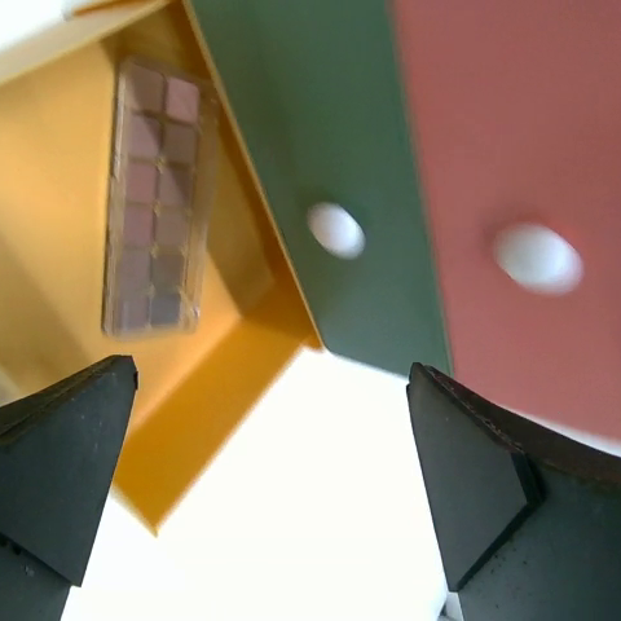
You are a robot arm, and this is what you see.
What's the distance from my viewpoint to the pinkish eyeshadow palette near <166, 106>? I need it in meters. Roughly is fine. about 0.24 m
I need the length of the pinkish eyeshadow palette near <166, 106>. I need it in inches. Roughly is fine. about 5 in
